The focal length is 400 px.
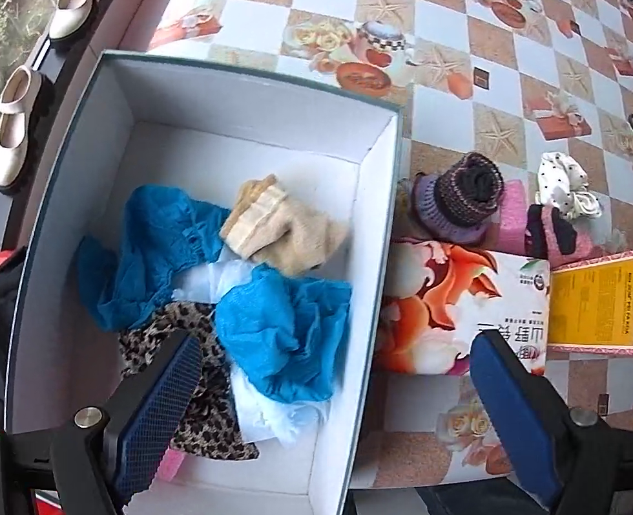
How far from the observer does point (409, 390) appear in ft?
1.006

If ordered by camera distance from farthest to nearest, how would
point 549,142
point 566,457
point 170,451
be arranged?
point 549,142, point 170,451, point 566,457

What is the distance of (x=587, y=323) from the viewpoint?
262 millimetres

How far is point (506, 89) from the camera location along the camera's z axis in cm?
36.9

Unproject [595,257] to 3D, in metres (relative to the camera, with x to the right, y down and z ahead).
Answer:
(0.303, 0.005, 0.357)

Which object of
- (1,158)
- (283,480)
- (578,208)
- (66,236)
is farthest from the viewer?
(1,158)

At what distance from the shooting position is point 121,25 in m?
0.839

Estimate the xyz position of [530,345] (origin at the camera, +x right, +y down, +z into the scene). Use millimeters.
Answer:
(158, 68, 260)

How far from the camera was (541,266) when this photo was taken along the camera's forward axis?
27.5cm

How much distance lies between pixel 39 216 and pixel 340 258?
219mm

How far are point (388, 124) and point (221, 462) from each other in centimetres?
27.7

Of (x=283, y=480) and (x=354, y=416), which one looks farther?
(x=283, y=480)

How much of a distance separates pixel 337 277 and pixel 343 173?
86 millimetres

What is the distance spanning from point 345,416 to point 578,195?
0.304 meters

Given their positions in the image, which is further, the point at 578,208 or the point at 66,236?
the point at 578,208

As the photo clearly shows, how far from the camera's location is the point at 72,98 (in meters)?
0.729

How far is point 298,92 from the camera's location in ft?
0.781

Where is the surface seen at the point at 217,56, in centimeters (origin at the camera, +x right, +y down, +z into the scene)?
(-9.3, -18.2, 32.4)

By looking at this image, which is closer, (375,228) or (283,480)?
(375,228)

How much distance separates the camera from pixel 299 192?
31.4 centimetres

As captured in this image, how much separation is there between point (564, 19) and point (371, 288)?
512 mm

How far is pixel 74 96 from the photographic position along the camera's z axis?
73.7 cm

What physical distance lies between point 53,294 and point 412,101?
341 millimetres
